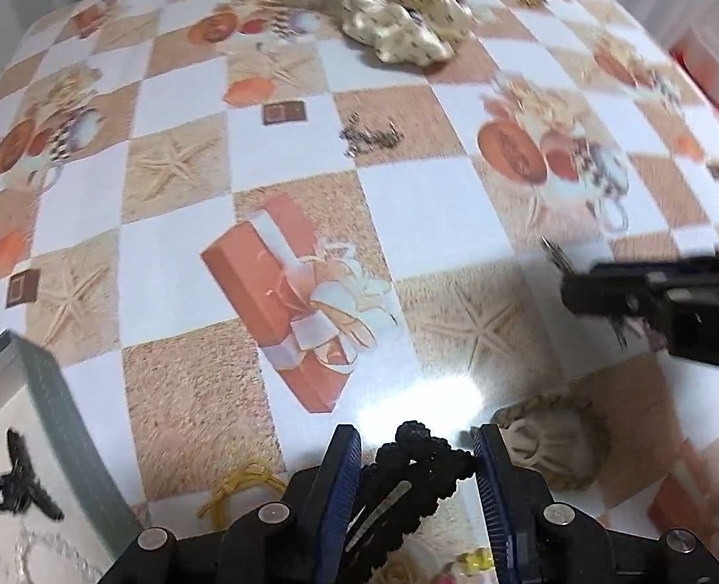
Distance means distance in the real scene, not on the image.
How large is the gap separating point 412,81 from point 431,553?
262mm

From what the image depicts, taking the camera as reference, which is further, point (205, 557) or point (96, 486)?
point (96, 486)

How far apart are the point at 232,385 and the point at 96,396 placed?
0.067 meters

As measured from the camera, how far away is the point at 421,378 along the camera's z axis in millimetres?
165

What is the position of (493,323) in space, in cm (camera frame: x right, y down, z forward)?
(6.0, 1.4, 17.6)

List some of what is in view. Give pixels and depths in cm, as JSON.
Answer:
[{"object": "desk", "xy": [433, 209], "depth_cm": 19.9}, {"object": "black clip", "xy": [407, 495], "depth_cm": 10.8}]

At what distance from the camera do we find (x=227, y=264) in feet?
0.593

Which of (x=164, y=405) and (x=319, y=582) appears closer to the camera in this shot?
(x=319, y=582)

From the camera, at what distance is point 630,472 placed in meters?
0.149

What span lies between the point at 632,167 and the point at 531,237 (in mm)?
121

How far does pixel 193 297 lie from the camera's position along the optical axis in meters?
0.173

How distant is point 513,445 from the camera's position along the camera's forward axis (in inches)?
6.02

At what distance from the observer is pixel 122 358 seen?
0.160m

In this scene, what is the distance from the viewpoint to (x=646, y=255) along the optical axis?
0.200m

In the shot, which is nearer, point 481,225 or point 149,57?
point 481,225

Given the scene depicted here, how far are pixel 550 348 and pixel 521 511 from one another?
12.1 centimetres

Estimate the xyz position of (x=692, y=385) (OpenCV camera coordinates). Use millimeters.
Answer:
(184, 49, 169)

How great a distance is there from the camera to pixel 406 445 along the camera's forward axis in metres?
0.112
